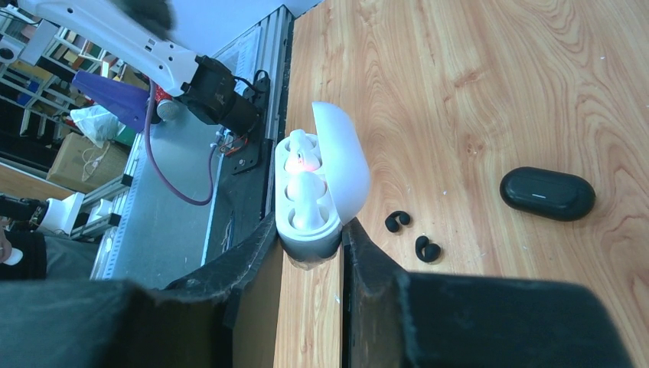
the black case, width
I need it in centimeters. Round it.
around 4 centimetres

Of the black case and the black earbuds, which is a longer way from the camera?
the black earbuds

